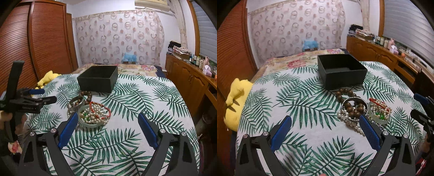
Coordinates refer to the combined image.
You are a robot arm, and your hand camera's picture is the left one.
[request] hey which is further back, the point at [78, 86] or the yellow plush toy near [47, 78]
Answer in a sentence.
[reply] As for the point at [78, 86] and the yellow plush toy near [47, 78], the farther away is the yellow plush toy near [47, 78].
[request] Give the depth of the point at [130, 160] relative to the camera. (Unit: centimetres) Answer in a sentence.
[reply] In this image, the depth of the point at [130, 160] is roughly 11.0 centimetres.
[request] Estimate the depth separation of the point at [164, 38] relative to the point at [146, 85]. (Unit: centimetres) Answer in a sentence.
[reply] Compared with the point at [146, 85], the point at [164, 38] is farther from the lens by 108.8 centimetres.
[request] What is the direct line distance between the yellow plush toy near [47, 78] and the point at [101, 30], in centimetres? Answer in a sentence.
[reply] A straight line from the yellow plush toy near [47, 78] to the point at [101, 30] would be 182.6 centimetres long.
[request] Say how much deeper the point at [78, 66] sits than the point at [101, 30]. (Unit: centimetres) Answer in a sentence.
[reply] With the point at [101, 30] set to zero depth, the point at [78, 66] sits at 73.9 centimetres.
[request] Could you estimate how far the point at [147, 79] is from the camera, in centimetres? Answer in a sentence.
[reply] The point at [147, 79] has a depth from the camera of 34.2 centimetres.
